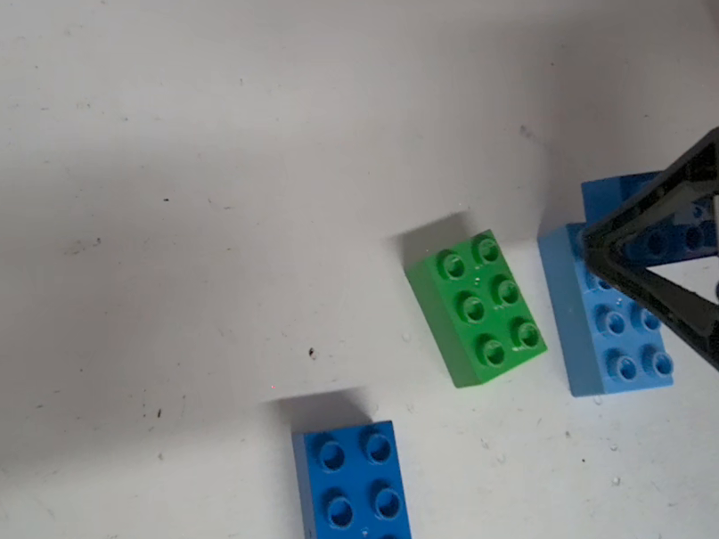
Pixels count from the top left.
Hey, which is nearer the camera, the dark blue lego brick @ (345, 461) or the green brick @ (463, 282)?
The dark blue lego brick.
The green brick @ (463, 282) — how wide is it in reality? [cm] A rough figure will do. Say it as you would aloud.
Four centimetres.
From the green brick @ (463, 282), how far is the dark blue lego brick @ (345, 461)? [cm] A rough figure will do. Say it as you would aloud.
Eight centimetres.
